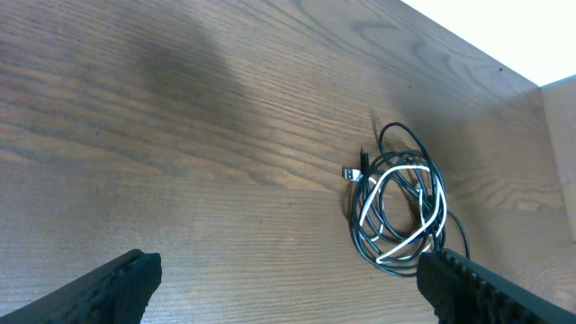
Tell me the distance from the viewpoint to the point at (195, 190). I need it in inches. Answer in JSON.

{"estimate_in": 10.2}

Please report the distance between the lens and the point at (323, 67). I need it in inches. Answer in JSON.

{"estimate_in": 14.7}

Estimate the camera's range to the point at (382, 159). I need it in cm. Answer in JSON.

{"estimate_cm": 38.9}

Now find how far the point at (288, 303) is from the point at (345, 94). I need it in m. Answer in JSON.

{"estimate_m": 0.259}

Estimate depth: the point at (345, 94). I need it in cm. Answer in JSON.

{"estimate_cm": 38.4}

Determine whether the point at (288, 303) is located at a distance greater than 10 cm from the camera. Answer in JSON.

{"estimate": true}

